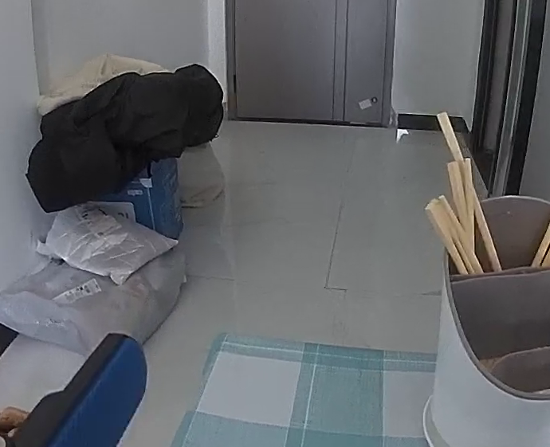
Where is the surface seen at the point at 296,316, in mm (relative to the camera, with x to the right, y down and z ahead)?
(49, 220, 1150)

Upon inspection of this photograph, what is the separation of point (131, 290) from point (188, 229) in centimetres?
49.6

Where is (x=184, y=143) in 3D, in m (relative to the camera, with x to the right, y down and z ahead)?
(-0.216, -0.185, 1.138)

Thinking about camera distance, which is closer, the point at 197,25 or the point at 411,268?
the point at 411,268

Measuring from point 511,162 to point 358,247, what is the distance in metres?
0.578

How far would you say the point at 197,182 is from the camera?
5.461 feet

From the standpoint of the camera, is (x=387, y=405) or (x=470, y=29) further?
(x=470, y=29)

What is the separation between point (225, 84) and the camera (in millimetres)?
2527

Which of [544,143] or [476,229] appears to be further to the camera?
[544,143]

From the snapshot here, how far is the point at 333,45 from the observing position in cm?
235.9

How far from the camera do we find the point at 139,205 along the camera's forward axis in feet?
4.149

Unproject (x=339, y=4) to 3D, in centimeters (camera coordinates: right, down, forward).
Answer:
(29.2, -108.4, 224.9)

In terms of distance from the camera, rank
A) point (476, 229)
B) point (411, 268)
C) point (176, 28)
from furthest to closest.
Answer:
point (176, 28) → point (411, 268) → point (476, 229)

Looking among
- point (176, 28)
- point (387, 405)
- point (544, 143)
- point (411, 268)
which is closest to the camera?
point (387, 405)

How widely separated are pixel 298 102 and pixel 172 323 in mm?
1698

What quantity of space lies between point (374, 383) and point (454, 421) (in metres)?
0.116

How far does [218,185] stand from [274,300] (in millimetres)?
648

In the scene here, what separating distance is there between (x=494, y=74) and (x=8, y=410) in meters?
2.133

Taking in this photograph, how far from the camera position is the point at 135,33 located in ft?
5.407

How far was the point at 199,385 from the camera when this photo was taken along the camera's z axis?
0.400m

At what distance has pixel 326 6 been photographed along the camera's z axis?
2.271 metres

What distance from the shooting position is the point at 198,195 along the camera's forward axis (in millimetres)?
1674

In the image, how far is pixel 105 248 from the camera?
112.9 cm
